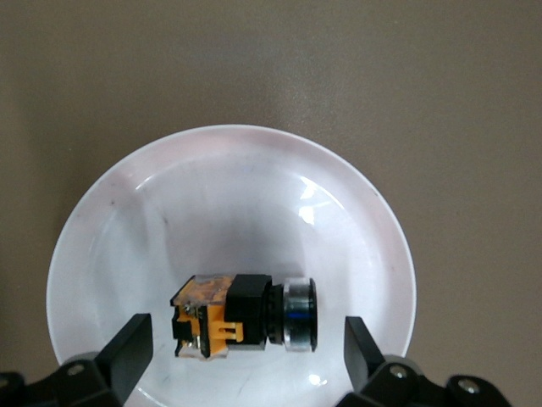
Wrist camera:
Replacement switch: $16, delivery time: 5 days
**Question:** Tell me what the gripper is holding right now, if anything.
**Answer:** The gripper isn't holding anything.

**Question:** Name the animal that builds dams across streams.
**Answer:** The beaver

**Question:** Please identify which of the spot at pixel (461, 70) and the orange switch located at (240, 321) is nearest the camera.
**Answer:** orange switch located at (240, 321)

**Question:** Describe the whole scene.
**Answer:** A shiny, pale round plate rests on a plain brownish surface. On it is a black and orange part with a silver ring at one end, which looks like a push-button switch. Two black gripper fingers reach in from the bottom of the picture.

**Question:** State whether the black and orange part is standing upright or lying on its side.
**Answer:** It is lying on its side.

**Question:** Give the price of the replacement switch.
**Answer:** The replacement switch costs $16.

